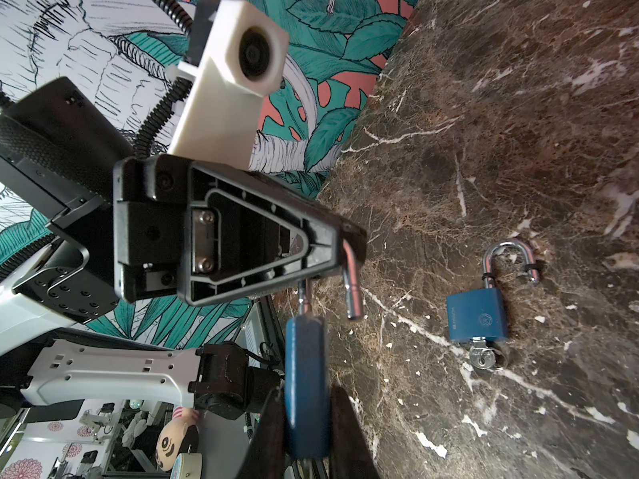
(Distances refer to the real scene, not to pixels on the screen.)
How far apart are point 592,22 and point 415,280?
10.80 inches

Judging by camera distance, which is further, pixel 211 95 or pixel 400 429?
pixel 400 429

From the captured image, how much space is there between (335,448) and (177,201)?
0.369 ft

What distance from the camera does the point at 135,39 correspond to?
0.466m

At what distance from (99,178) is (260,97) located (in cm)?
10.9

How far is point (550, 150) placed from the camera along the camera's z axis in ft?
0.833

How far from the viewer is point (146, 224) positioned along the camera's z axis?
4.69 inches

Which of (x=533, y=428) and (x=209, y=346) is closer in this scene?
(x=533, y=428)

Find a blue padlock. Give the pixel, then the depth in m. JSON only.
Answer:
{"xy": [306, 385], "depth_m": 0.074}

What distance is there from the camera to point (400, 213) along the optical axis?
38.0 cm

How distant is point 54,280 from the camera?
0.183 m

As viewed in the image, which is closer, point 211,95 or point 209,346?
point 211,95

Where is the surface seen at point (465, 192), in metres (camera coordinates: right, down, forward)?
(0.159, -0.047, 0.308)

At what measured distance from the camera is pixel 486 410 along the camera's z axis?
8.56 inches

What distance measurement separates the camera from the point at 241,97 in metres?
0.146

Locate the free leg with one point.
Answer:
(353, 290)

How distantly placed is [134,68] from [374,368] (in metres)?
0.612

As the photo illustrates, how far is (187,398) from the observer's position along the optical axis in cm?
34.7

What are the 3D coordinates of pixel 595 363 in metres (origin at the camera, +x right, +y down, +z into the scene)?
(0.177, 0.075, 0.181)

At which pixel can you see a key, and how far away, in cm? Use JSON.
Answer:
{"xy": [482, 358], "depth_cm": 22.8}
